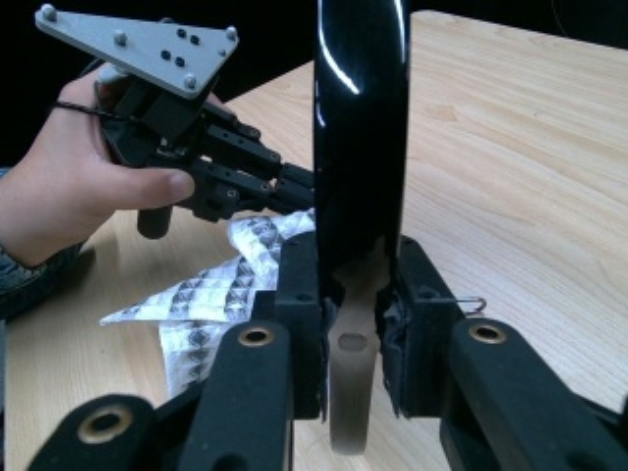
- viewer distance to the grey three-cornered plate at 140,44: 19.2 centimeters
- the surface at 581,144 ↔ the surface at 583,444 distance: 34.7 centimeters
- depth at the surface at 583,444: 4.8 centimeters
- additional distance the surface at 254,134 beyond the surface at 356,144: 21.1 centimeters
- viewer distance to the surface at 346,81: 6.5 centimeters
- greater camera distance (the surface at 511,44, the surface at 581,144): the surface at 511,44
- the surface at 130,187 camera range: 22.1 centimeters
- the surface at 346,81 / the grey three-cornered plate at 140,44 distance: 16.5 centimeters
